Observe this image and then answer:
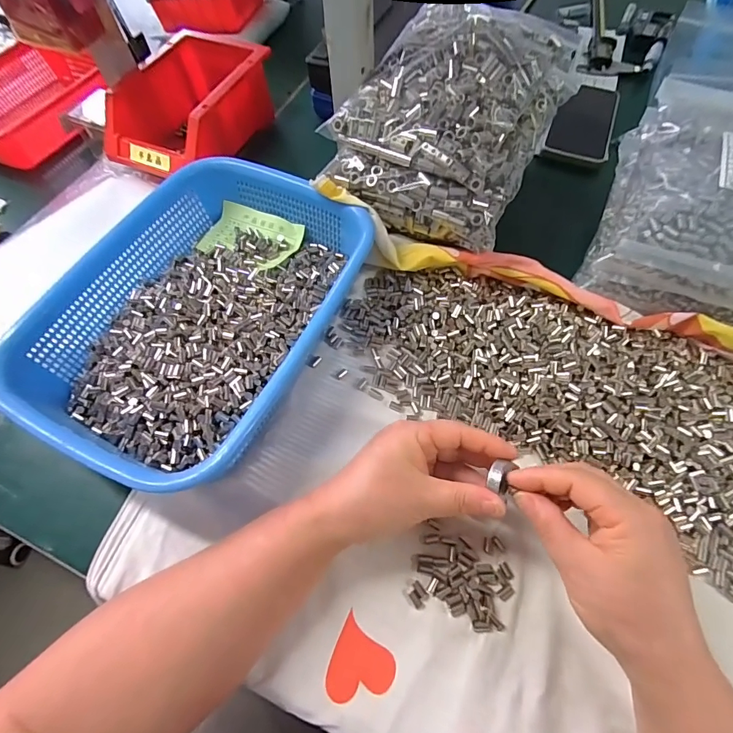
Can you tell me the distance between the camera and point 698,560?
30.0 centimetres

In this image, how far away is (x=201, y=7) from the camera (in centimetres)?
57.8

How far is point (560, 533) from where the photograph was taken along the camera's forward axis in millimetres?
240

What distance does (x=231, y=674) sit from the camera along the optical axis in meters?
0.25

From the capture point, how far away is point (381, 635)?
28.1 cm

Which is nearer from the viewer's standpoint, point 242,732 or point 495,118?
point 495,118

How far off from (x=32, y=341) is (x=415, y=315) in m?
0.31

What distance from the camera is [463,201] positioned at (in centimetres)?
33.9

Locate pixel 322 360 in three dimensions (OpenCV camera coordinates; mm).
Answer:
(-40, -5, 380)

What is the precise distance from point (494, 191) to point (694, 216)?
14.6 cm

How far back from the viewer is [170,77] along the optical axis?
0.50 metres

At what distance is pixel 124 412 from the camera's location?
32.1 cm

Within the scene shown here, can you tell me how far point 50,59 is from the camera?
1.862 feet

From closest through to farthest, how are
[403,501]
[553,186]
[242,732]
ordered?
[403,501] < [242,732] < [553,186]

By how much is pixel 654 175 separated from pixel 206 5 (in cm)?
61.0

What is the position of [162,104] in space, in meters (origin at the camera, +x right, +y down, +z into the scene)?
(-0.245, -0.315, 0.507)

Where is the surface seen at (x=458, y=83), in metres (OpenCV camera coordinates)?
(0.075, -0.230, 0.344)

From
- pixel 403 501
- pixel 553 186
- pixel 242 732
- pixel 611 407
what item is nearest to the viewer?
pixel 403 501

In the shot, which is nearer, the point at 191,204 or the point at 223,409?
the point at 223,409

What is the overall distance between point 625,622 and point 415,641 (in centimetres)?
13.1

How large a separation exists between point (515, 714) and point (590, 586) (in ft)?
0.36

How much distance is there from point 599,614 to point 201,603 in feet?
0.70

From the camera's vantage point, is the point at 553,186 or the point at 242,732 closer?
the point at 242,732
